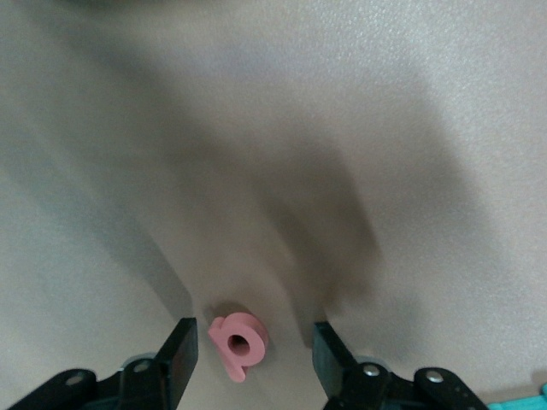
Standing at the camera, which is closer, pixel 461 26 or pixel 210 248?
pixel 461 26

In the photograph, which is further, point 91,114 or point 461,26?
point 91,114

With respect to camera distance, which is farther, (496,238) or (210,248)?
(210,248)

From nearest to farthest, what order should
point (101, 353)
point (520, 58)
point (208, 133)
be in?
point (520, 58), point (208, 133), point (101, 353)

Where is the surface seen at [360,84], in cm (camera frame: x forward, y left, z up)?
(11.1, -2.8, 4.2)

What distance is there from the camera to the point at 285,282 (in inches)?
5.61

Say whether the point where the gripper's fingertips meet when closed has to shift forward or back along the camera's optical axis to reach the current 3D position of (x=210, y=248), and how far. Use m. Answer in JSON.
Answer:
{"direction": "back", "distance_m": 0.020}

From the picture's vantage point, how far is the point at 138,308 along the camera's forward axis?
0.164 meters

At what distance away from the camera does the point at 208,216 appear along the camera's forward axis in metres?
0.139

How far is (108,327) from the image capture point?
0.173 meters

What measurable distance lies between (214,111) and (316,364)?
114mm

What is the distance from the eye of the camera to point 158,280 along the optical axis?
0.511 ft

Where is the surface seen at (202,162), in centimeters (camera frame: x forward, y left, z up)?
(13.2, 2.9, 1.8)

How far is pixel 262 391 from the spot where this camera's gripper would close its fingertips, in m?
0.030

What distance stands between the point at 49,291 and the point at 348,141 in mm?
169

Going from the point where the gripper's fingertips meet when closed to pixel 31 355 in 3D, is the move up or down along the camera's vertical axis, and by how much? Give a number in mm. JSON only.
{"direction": "down", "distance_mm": 24}

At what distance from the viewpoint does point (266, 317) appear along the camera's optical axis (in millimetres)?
151

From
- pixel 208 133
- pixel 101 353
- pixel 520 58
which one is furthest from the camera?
pixel 101 353

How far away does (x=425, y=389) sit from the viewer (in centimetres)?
9.8

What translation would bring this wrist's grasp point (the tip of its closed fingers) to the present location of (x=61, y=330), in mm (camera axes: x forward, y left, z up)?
(16, 108, -5)

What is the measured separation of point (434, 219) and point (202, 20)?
0.358 feet

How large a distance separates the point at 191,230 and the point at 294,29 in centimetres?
8.8

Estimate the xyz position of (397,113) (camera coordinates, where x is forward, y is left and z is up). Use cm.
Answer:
(11.2, -4.1, 3.2)

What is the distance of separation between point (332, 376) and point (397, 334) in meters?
0.041

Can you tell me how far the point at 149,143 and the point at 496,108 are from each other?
12.5 cm

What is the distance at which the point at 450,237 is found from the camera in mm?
122

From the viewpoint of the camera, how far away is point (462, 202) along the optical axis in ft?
0.384
